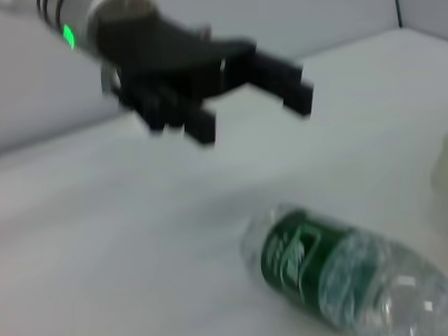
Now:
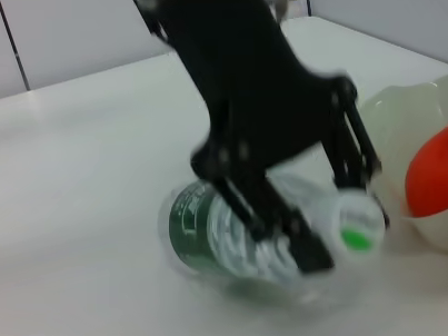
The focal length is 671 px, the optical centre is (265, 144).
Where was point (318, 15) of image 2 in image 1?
[409, 26]
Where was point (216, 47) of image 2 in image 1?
moved
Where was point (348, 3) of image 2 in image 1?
[441, 15]
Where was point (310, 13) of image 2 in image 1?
[401, 25]
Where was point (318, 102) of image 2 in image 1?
moved
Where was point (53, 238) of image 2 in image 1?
[165, 256]
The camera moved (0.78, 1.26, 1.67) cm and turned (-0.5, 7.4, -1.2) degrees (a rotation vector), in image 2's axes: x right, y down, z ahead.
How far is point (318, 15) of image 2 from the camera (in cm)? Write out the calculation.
Match in image 1: (409, 26)
Lens distortion: small
With the camera's turn undone = (409, 26) rotated by (0.5, -7.4, 1.2) degrees = (323, 24)
Shift in y = 24 - 15 = 9 px, too small to triangulate
Depth by eye ≈ 95.4 cm
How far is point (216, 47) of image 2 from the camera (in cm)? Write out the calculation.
Match in image 1: it moved, so can't triangulate
Depth by eye ≈ 29.1 cm
